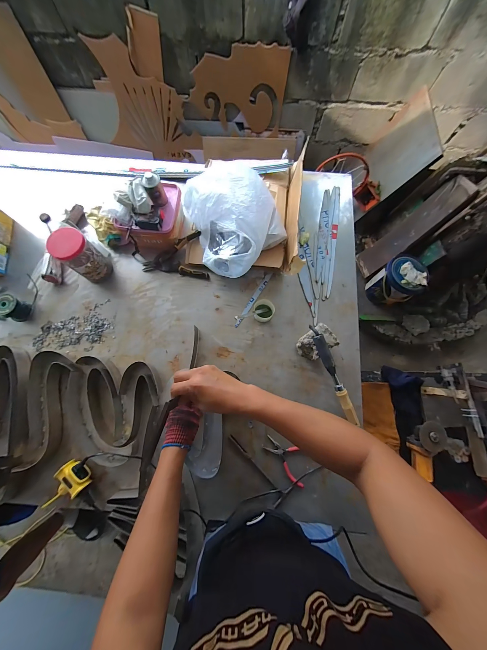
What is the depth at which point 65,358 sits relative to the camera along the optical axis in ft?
2.355

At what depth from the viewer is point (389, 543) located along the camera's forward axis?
0.838ft

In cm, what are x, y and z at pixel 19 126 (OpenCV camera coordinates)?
(-143.1, -126.8, 147.6)

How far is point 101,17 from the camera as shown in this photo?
1.051 m

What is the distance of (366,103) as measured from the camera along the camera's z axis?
1.283m

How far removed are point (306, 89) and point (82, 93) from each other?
4.156 feet

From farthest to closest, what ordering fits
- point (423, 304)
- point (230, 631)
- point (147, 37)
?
point (423, 304)
point (147, 37)
point (230, 631)

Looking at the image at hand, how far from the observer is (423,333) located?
56.44 inches

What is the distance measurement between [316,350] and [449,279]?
1277mm

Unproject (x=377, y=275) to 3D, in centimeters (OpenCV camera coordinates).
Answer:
(79.9, -29.1, 137.0)

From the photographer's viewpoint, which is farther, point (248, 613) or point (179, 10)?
point (179, 10)

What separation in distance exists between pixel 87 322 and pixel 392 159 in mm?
1817

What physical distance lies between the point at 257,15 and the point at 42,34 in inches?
41.54

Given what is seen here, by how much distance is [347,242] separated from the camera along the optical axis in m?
0.842

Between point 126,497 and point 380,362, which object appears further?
point 380,362

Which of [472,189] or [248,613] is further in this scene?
[472,189]

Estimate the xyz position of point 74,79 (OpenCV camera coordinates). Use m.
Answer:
(-0.933, -1.357, 1.274)

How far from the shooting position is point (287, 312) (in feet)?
2.633

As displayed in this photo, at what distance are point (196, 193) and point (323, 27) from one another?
1104mm

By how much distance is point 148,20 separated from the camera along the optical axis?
3.406 feet

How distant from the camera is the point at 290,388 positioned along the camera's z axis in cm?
72.8

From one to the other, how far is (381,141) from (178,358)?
177.0 cm

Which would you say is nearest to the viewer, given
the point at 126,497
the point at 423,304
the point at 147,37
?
the point at 126,497
